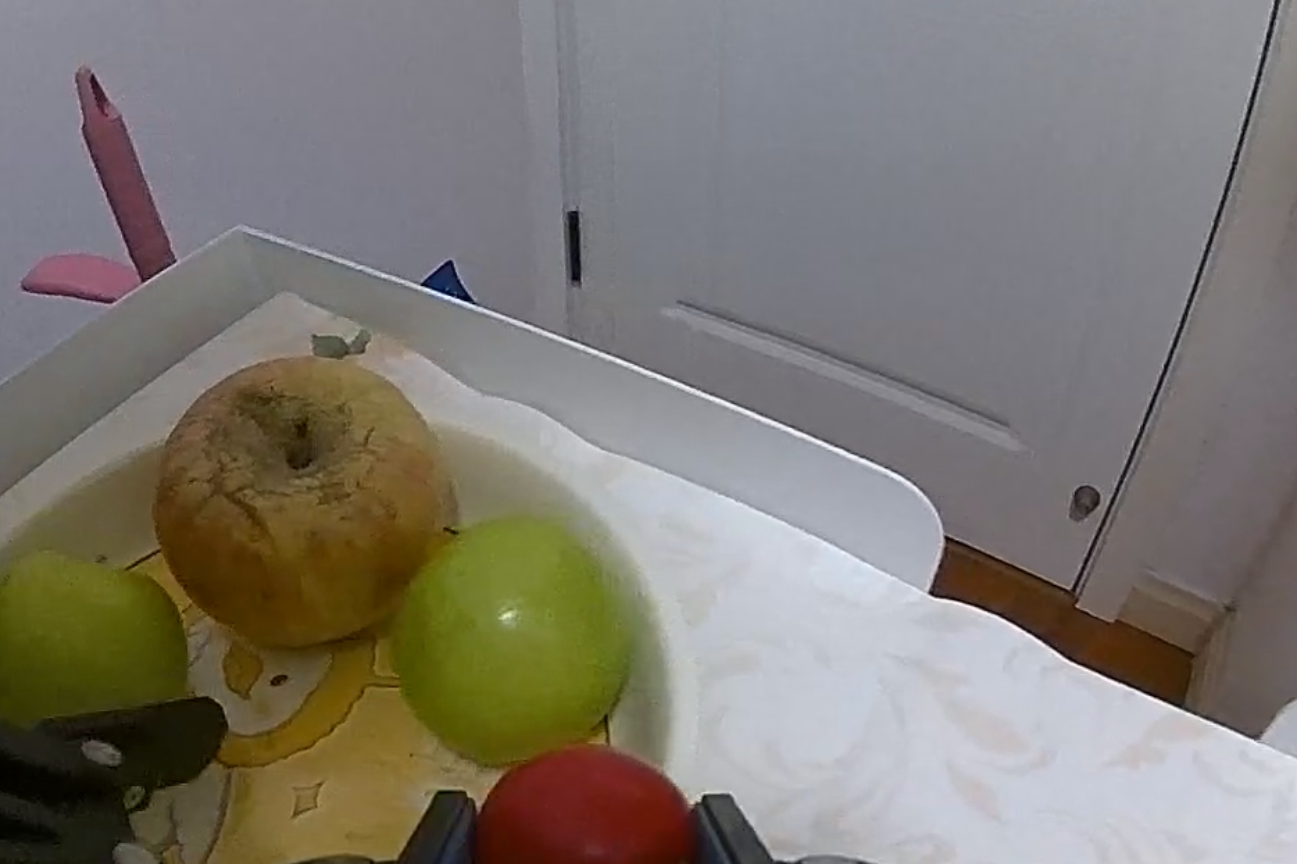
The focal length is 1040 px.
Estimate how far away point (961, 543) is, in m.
1.311
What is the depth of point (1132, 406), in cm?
101.8
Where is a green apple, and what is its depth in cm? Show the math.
Position in the image: (514, 638)
Endpoints: (428, 728), (597, 559)
Size in the image = √((597 - 428)² + (728 - 559)²) = 239 px
Physical size ≈ 5.1 cm
Depth = focal length × physical size / size in the image = 1040 × 5.1 / 239 = 22.2 cm
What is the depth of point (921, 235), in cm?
104.2
